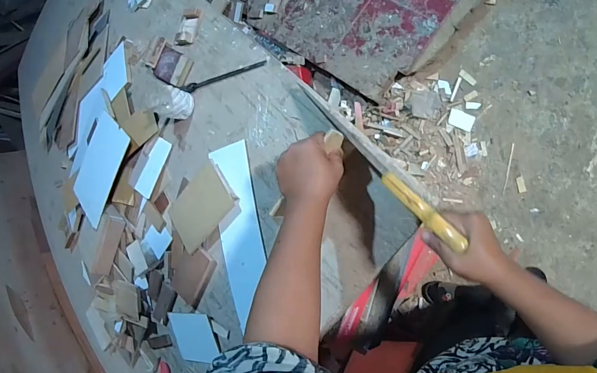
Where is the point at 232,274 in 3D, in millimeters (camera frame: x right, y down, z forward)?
(-136, 177, 714)

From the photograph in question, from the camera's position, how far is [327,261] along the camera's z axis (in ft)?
2.032

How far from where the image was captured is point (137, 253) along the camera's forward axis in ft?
2.792

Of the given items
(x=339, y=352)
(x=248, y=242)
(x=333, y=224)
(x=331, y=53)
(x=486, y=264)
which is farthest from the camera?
(x=331, y=53)

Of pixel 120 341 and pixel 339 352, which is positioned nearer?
pixel 120 341

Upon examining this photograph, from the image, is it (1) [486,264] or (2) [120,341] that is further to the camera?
(2) [120,341]

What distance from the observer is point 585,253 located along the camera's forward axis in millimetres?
926

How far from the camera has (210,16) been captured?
0.800 m

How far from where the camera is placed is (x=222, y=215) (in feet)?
2.379

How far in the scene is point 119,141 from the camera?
80.5 centimetres

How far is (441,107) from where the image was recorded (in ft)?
3.875

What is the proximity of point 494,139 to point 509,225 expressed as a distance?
1.006 feet

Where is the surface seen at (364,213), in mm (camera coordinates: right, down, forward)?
(108, 46, 590)

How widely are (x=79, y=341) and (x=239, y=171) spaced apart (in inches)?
51.83

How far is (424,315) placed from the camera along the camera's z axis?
47.96 inches

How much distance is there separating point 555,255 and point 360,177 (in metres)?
0.889

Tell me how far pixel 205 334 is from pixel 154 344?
230 mm

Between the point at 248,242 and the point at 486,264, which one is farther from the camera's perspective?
the point at 248,242

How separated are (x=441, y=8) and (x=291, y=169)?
3.207 feet

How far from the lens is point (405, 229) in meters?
0.558

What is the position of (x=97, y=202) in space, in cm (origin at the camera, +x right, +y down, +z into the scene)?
(-51.3, 5.1, 81.6)

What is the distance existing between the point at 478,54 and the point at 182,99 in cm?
101.5

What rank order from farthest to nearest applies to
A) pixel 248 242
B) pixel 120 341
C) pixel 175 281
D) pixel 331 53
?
1. pixel 331 53
2. pixel 120 341
3. pixel 175 281
4. pixel 248 242
